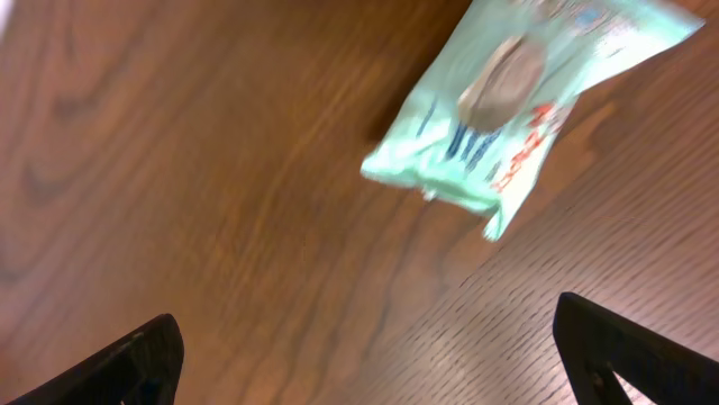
Q: How should the jaws travel relative to themselves to get to the mint packet? (Unit: centimeters) Digits only. Use signs: + is left and up and forward.
A: -7.3, +6.6, +9.3
